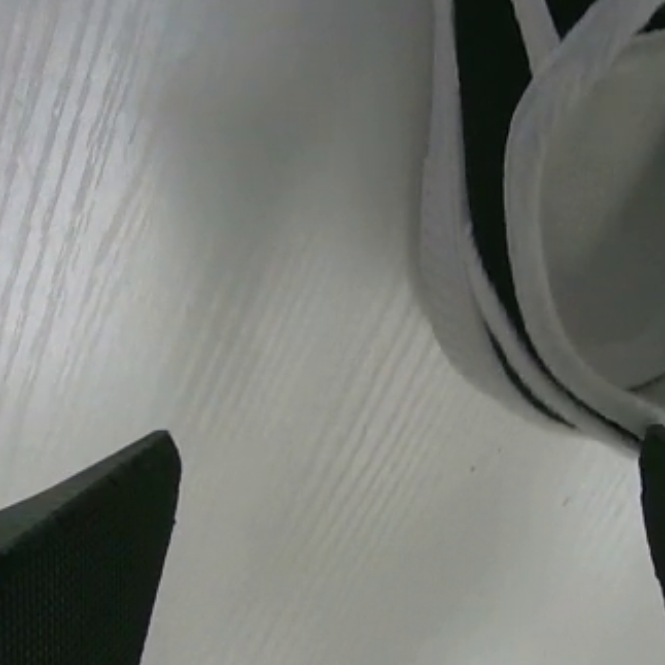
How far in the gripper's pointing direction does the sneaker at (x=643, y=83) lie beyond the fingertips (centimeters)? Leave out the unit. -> 7.0
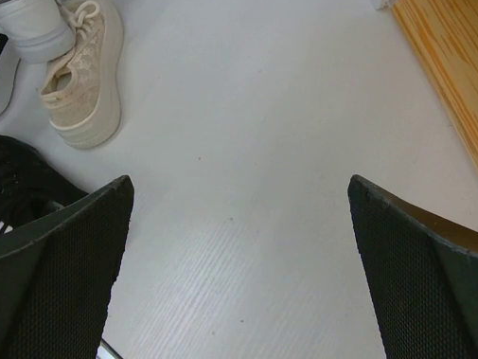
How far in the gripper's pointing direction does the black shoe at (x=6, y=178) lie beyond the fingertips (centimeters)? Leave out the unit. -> 14.5
